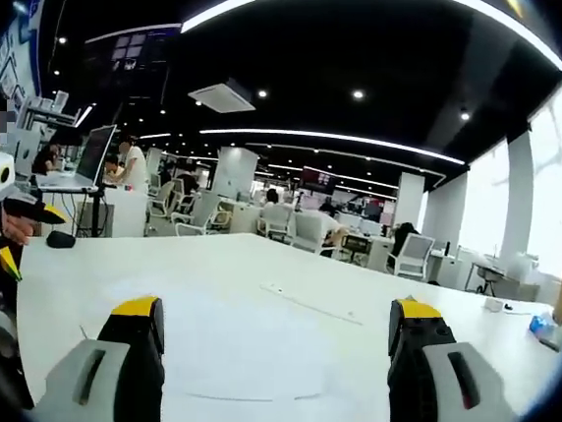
- For pixel (153,282) and pixel (316,252), whose distance to the camera is larger?
- Pixel (316,252).
- At what distance from the camera does pixel (201,90) appear? Answer in meters. Roughly is fine.
- ~2.8 m.
- Pixel (153,282) is how far from pixel (319,186)? Answer in meters. Roughly is fine.
- ~3.0 m.
- Is pixel (319,186) further away from the camera than pixel (309,233)? Reply YES or NO.
- YES.
- Depth-wise, which is further back, pixel (284,229) or pixel (266,244)?
- Pixel (284,229).
- Pixel (266,244) to pixel (284,229), how far? Answer in meters. Roughly is fine.
- ~2.9 m.
